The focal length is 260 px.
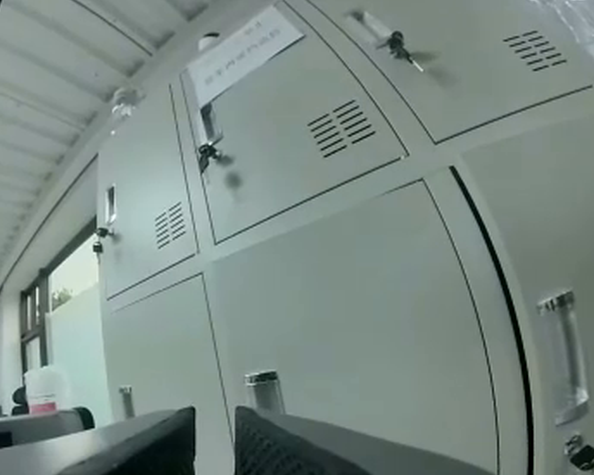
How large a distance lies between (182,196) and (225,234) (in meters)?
0.119

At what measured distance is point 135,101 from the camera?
0.675 meters

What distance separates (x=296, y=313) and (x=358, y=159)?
0.603ft

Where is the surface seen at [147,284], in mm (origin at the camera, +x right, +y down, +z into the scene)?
(-241, 71, 376)

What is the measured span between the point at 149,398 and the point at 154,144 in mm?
477

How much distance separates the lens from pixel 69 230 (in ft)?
6.091

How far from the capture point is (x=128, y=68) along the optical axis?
128.0 cm

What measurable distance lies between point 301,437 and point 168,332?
1.088 ft

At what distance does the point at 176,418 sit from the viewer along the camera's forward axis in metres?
0.077

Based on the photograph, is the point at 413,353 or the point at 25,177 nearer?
the point at 413,353

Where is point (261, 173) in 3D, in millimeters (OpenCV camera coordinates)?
(-44, -85, 349)

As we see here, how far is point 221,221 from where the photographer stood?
0.352m

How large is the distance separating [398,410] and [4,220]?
328.9cm

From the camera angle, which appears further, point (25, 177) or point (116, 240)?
point (25, 177)

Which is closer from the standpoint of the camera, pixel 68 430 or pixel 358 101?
pixel 68 430

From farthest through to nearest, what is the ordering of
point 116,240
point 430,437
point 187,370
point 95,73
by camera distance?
1. point 95,73
2. point 116,240
3. point 187,370
4. point 430,437

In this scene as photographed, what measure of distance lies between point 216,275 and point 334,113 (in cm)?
25.6

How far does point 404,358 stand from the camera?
23.5 cm

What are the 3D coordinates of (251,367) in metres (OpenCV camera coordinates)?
(-0.048, 0.151, 0.280)

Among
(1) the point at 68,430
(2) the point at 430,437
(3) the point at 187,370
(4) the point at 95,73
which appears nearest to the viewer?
(1) the point at 68,430

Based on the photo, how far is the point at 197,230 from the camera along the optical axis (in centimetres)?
36.4

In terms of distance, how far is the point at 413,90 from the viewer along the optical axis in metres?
0.306

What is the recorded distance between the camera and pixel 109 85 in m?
1.304
